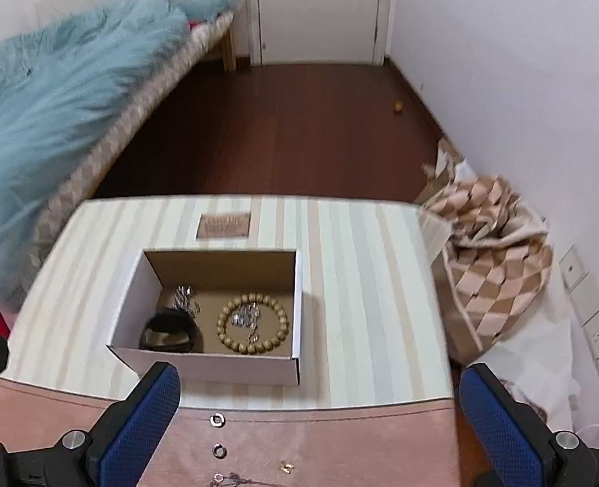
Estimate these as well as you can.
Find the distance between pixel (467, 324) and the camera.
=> 650 millimetres.
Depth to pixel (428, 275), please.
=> 411 millimetres.
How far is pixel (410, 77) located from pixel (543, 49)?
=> 1211 millimetres.
